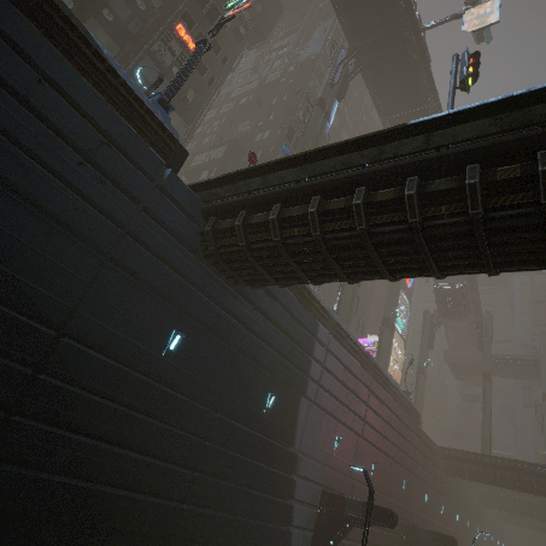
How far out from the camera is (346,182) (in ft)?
33.2

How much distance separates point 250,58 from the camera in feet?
176

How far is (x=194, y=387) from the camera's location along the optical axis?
13.1m

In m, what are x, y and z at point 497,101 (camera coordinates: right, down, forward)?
(4.71, -3.59, 7.73)

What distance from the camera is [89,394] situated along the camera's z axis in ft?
33.6

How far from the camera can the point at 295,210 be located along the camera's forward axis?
1093cm

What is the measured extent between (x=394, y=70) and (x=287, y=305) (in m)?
27.4

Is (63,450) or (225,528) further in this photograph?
(225,528)

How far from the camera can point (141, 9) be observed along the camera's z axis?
84.5 feet

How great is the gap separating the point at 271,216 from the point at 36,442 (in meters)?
7.89

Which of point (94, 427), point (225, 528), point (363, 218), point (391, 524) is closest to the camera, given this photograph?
point (363, 218)

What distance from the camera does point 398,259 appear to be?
10.2 metres

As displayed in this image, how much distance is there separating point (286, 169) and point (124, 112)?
529 cm

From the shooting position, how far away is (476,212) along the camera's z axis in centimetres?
800

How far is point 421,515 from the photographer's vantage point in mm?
29891

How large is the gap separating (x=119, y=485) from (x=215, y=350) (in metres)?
4.82

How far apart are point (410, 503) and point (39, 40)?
33.9 metres

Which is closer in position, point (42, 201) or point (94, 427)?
point (42, 201)

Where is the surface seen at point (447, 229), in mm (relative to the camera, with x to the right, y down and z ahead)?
(4040, -1003, 8601)

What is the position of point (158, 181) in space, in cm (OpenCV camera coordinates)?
(-356, -290, 1241)

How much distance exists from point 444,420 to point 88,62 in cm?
7850

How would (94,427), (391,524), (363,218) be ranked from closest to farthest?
(363,218) < (94,427) < (391,524)

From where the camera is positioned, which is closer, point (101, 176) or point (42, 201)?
point (42, 201)
